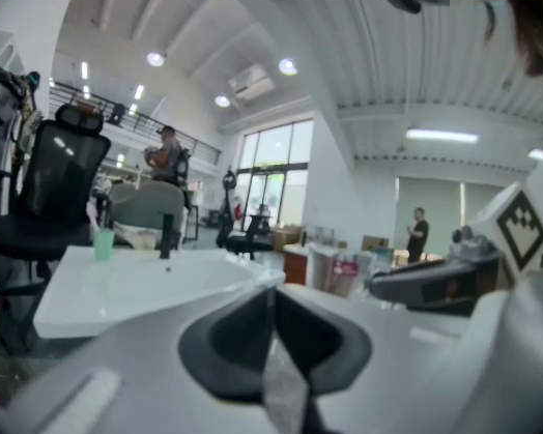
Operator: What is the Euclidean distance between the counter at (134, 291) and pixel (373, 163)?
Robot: about 469 cm
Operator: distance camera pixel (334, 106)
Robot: about 195 cm
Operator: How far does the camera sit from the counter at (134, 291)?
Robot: about 30 cm
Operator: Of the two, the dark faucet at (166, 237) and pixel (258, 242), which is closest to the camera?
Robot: the dark faucet at (166, 237)
